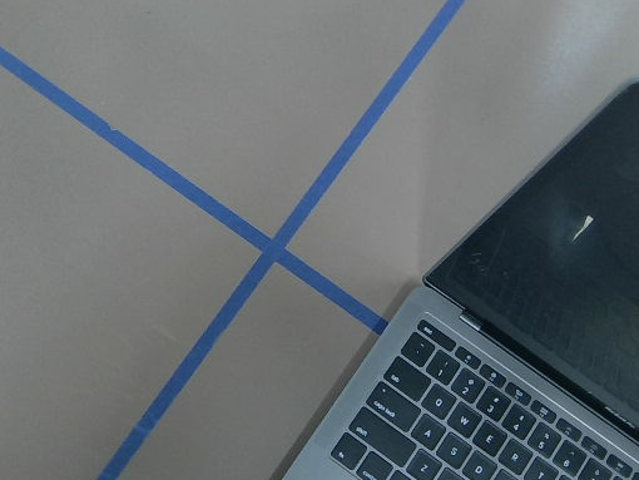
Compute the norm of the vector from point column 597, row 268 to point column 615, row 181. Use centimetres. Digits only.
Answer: 6.0
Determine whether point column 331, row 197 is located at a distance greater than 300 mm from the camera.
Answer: yep
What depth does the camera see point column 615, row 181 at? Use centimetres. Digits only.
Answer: 22.7
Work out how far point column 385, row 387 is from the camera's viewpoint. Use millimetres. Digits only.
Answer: 365
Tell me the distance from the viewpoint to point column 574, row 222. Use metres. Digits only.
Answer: 0.258
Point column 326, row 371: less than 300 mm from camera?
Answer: nope
